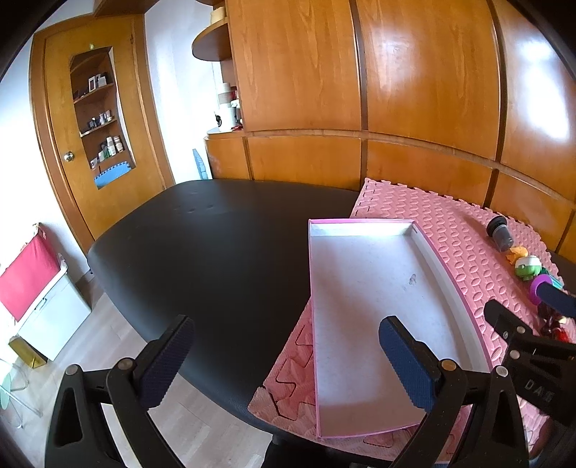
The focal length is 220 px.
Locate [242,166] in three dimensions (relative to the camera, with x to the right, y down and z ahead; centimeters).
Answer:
(-15.5, -30.1, 73.7)

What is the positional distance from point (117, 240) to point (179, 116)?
1.28 metres

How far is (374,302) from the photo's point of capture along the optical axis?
248mm

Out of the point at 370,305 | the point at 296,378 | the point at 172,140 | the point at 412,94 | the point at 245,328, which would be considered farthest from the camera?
the point at 172,140

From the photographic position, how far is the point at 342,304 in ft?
0.82

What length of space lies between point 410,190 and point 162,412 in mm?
1109

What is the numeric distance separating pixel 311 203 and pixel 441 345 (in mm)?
420

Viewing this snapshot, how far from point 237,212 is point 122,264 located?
0.32 m

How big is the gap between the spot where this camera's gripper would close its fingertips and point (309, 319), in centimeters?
12.4

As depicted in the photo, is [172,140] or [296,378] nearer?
[296,378]

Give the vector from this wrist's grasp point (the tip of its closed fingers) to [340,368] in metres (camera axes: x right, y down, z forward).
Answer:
(0.053, 0.079, 0.059)

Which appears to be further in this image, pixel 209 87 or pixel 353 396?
pixel 209 87

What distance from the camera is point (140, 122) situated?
4.184ft

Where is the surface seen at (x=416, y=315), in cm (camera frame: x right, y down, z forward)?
(15.5, 7.6, 22.4)

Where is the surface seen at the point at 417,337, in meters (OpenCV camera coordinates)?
(0.146, 0.095, 0.202)

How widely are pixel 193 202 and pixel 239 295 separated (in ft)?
1.47

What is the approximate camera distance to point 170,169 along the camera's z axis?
1.67m

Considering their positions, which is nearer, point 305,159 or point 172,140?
point 305,159

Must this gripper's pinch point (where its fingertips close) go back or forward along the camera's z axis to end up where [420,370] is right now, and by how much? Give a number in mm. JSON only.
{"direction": "back", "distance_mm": 67}

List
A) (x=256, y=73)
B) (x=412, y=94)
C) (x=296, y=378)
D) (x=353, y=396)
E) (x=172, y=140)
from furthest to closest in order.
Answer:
(x=172, y=140), (x=256, y=73), (x=412, y=94), (x=296, y=378), (x=353, y=396)

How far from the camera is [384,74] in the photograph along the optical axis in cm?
36.3

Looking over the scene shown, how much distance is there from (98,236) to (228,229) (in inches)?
58.39

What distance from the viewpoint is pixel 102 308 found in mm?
1039

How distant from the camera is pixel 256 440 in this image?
51.6 centimetres

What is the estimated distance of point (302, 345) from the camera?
0.717 ft

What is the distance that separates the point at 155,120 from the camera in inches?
53.85

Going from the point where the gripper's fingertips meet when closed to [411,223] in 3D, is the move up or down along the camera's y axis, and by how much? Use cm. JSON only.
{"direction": "up", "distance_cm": 8.3}
